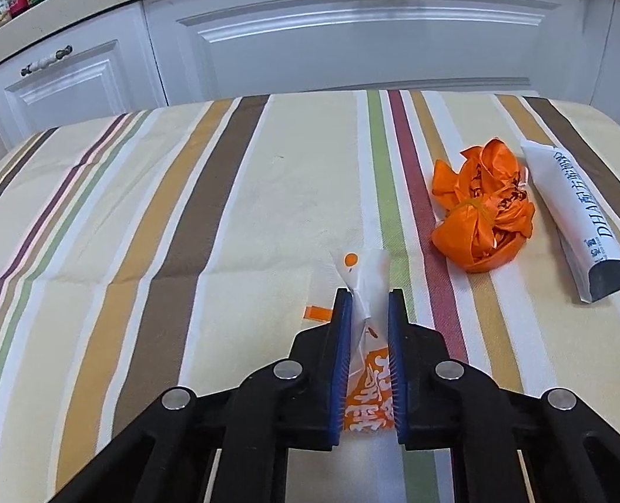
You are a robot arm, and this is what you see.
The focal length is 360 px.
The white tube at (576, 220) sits 14.9 centimetres from the camera.
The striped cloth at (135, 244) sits 21.3 centimetres from the camera.
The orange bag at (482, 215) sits 14.9 centimetres from the camera.
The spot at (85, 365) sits 15.8 centimetres from the camera.
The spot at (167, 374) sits 15.3 centimetres from the camera.
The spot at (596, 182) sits 19.6 centimetres from the camera.
